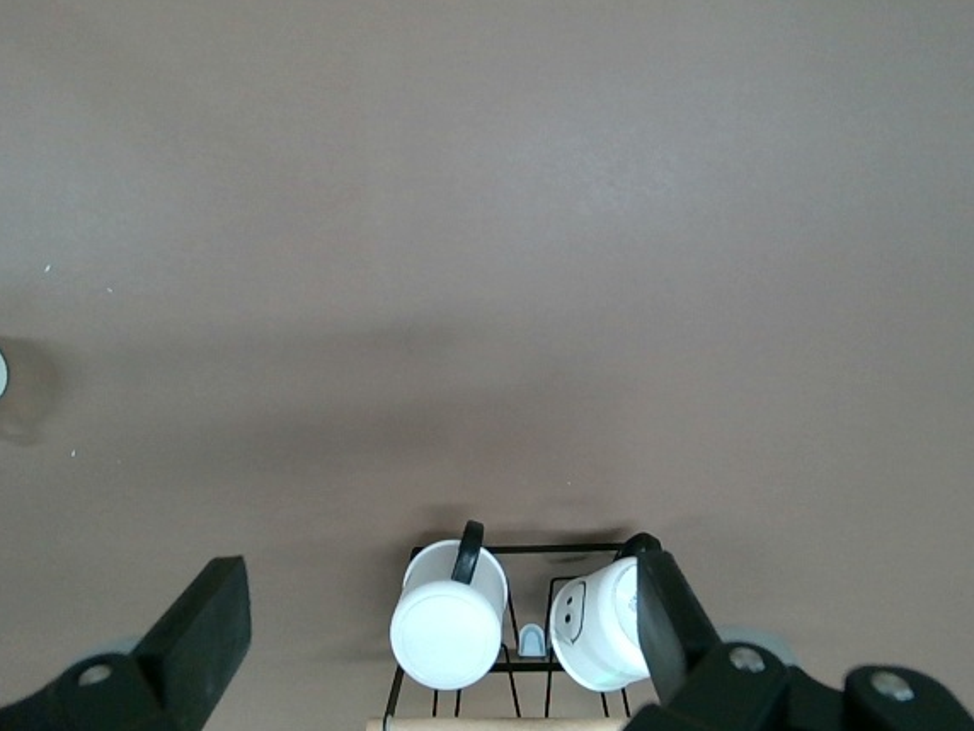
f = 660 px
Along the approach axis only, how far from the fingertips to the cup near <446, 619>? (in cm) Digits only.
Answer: 33.0
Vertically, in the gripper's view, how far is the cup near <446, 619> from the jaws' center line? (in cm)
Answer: 21.1 down
